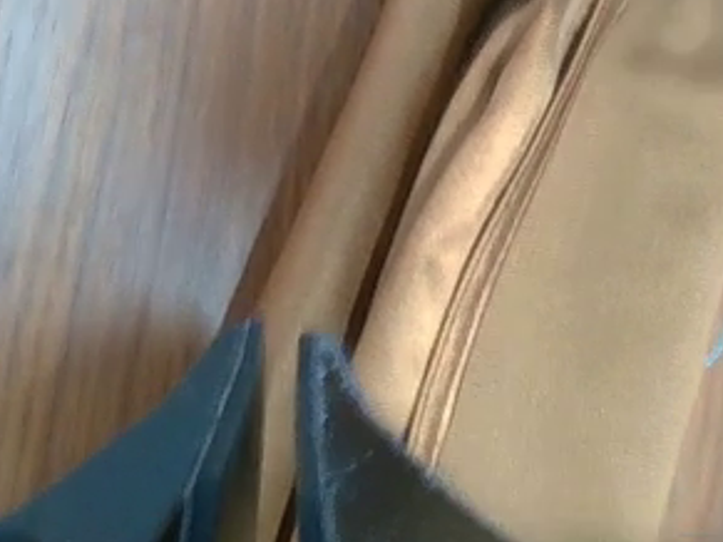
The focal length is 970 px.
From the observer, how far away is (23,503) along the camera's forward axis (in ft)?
0.252

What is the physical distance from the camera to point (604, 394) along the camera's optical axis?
0.640 ft

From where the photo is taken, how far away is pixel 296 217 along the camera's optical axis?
7.28 inches

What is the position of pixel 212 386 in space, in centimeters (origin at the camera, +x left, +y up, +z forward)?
(2.1, -1.6, 13.6)

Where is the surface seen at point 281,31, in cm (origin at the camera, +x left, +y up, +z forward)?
(1.5, 4.6, 18.3)

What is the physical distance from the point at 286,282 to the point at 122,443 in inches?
3.60

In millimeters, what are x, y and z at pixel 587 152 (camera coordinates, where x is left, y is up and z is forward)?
(-44, 23, 190)

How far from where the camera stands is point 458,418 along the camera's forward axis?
0.604ft

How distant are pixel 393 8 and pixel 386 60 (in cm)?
1.1

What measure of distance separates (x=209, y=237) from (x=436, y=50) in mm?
57

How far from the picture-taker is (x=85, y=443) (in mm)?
92

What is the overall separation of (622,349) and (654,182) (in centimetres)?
3.4

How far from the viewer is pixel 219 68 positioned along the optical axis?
0.587ft

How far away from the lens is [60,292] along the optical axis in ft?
0.558

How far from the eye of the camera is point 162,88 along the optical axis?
0.175 m

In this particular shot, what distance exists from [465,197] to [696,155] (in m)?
0.054

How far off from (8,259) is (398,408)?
9.3cm

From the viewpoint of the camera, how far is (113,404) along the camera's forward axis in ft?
0.335
